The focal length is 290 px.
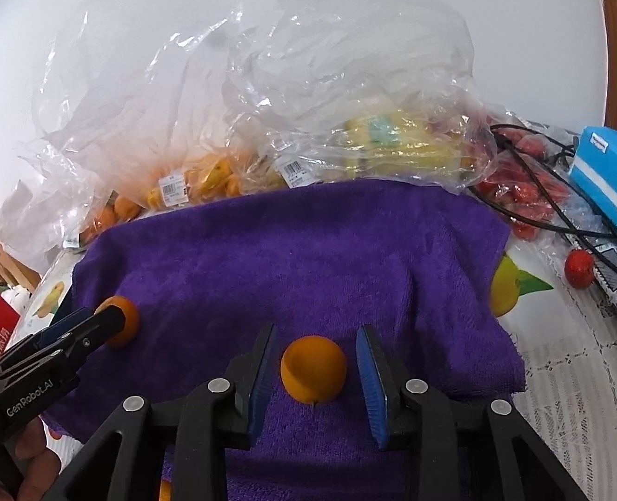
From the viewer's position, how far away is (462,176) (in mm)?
171

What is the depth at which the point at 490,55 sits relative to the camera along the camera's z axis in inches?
9.72

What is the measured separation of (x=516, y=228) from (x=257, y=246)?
0.206 m

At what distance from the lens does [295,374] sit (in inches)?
4.64

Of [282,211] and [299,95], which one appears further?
[282,211]

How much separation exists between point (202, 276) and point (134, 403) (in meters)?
0.166

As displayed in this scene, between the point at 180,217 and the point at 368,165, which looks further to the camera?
the point at 180,217

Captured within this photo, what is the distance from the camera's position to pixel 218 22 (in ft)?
0.477

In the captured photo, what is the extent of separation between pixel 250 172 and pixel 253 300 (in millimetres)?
125

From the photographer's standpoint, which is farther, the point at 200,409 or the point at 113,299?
the point at 113,299

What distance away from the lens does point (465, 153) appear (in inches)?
6.30

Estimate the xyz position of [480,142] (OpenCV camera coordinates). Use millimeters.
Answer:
(108, -69, 147)

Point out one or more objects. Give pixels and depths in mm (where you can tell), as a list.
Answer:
- red fruit [580, 268]
- smaller mandarin [313, 375]: 116 mm

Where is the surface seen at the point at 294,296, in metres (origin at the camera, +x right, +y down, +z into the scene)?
(-0.009, 0.030, 0.186)

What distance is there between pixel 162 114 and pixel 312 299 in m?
0.209

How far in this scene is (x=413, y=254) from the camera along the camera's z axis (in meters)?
0.179

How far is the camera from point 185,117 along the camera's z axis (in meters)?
0.232

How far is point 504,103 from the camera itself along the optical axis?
28.7 centimetres
